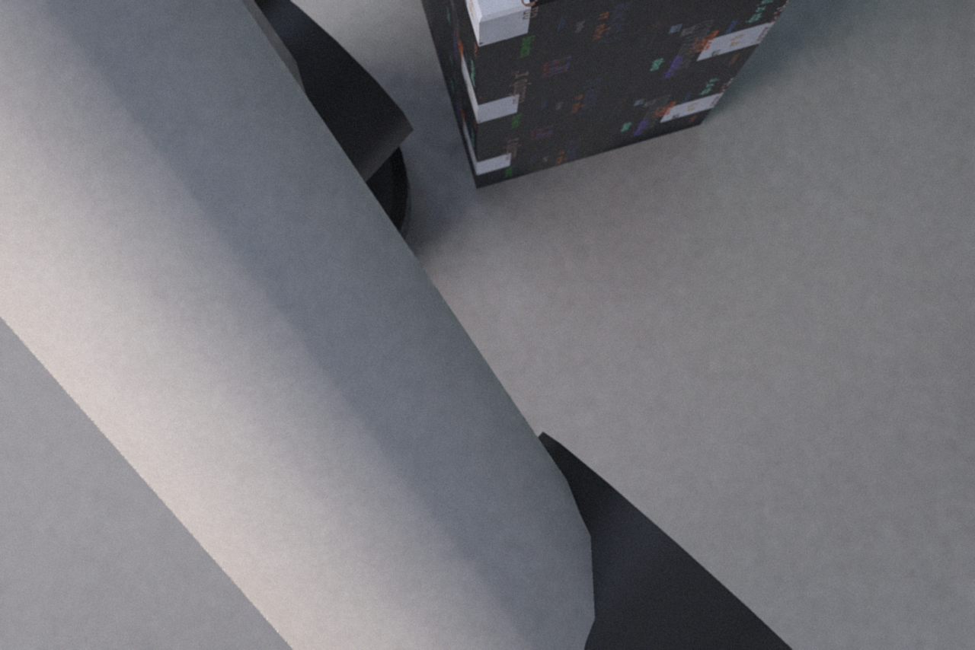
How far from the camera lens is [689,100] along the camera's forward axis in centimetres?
43.5

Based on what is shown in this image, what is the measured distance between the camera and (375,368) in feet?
0.572

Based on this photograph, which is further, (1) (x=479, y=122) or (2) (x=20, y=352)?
(2) (x=20, y=352)

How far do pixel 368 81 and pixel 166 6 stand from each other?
0.207m

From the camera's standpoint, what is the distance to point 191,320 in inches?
6.38

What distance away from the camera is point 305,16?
1.166 feet

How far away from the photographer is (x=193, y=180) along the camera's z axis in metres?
0.157

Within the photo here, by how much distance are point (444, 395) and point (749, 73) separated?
0.328 m

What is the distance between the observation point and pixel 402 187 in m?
0.450

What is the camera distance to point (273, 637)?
472 mm

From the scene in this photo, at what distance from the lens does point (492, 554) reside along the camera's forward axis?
18.8cm

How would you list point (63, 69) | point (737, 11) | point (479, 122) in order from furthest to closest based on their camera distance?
point (479, 122) > point (737, 11) > point (63, 69)

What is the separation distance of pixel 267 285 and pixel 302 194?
0.011 m

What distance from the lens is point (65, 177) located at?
0.152 metres

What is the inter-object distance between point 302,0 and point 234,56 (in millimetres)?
334

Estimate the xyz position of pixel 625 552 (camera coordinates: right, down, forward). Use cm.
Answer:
(1.8, 3.0, 20.3)

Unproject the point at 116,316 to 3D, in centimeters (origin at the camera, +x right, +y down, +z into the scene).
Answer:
(-3.9, -0.1, 16.1)

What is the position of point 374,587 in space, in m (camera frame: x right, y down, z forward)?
(-0.013, 0.031, 0.183)

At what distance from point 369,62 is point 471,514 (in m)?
0.320

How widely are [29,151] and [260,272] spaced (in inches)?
1.06

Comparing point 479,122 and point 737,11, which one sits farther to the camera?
point 479,122

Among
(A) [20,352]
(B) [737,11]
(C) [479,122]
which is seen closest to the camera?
(B) [737,11]

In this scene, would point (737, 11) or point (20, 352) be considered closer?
point (737, 11)
